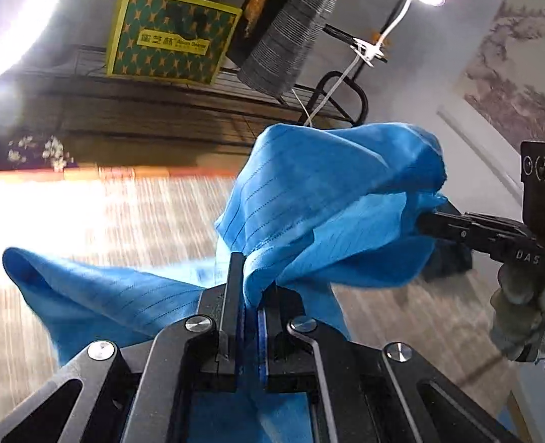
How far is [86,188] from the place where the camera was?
0.36m

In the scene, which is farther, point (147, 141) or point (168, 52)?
point (147, 141)

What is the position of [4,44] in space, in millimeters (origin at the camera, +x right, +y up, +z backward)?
(-357, 228, -247)

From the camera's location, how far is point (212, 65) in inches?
31.01

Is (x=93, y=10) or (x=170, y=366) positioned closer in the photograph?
(x=170, y=366)

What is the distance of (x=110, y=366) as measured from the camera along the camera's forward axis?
6.7 centimetres

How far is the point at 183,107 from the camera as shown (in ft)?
3.74

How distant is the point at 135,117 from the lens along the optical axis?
964 mm

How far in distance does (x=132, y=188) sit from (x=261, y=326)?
1.207 ft

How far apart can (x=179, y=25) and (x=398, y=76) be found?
3.949ft

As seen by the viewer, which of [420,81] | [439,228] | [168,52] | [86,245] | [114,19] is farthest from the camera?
[420,81]

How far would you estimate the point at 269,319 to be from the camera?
0.301ft

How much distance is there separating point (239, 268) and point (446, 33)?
1591mm

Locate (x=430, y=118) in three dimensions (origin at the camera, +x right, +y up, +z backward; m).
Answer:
(0.761, 0.467, -1.289)

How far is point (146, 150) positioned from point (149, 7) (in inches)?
17.83

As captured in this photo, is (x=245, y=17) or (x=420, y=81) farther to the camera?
(x=420, y=81)

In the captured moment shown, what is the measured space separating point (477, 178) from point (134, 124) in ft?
4.52

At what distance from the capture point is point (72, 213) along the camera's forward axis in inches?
12.82

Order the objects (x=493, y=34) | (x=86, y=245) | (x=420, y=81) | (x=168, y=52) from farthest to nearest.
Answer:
(x=420, y=81) > (x=493, y=34) > (x=168, y=52) > (x=86, y=245)

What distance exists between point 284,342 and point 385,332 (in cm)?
39.6

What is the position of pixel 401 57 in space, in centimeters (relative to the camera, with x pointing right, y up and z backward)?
(69.5, 83.1, -136.5)

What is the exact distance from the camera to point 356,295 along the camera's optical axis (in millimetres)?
446

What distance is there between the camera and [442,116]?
1229mm
